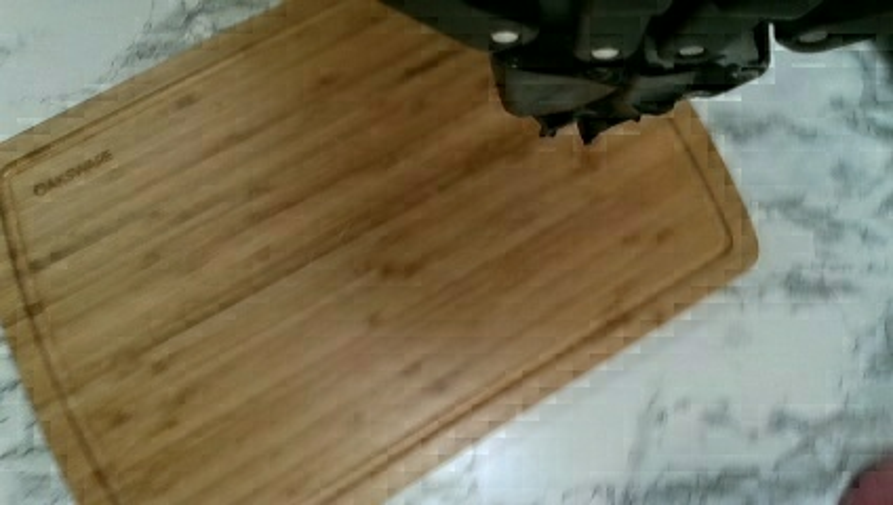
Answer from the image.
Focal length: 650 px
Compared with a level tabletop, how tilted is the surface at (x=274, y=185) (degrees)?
2
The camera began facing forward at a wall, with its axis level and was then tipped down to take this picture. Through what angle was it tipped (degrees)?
74
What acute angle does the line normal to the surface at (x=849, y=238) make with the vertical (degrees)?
0
